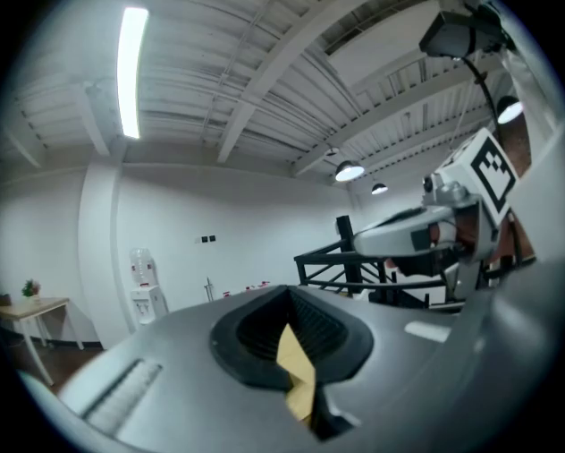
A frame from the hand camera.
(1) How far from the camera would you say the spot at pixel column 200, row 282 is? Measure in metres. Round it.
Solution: 1.62 metres
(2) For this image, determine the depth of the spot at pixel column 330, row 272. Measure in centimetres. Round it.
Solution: 304 centimetres
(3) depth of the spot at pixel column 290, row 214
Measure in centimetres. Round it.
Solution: 285 centimetres
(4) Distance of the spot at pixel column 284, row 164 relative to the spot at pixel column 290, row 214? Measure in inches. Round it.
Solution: 48 inches
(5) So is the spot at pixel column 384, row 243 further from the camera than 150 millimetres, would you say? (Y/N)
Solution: N
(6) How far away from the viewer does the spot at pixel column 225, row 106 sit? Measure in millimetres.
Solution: 1260 millimetres
